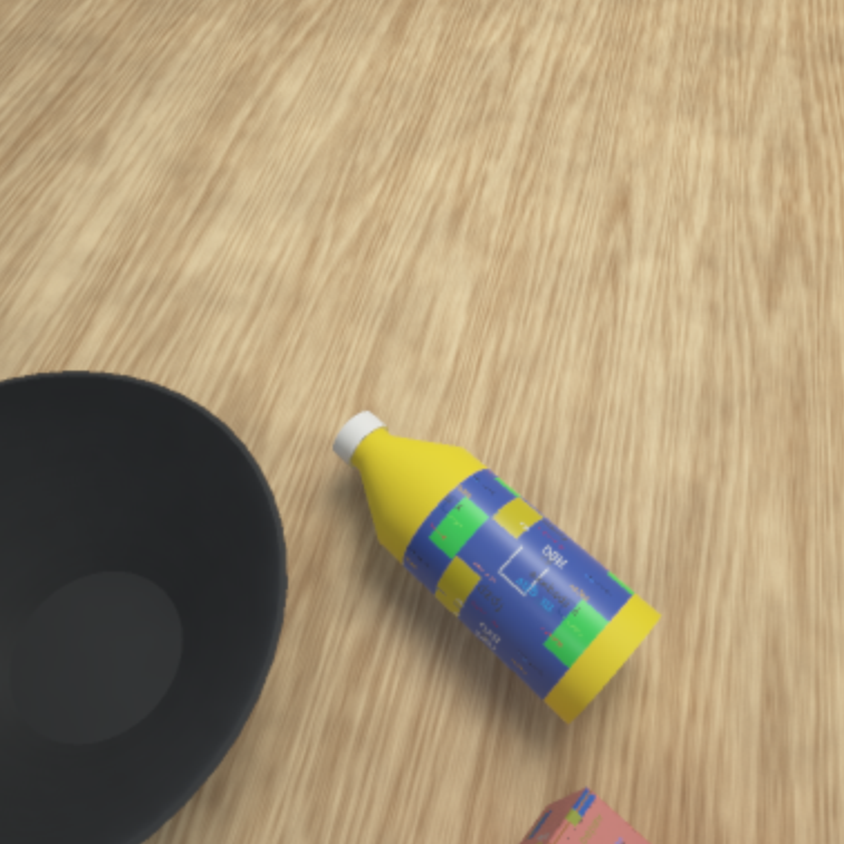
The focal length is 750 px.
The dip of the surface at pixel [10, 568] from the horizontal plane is 47°.
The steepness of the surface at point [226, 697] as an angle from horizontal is 55°.
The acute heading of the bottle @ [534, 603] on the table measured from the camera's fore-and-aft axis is 47°.
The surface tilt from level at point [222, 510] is 56°.
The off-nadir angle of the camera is 31°.
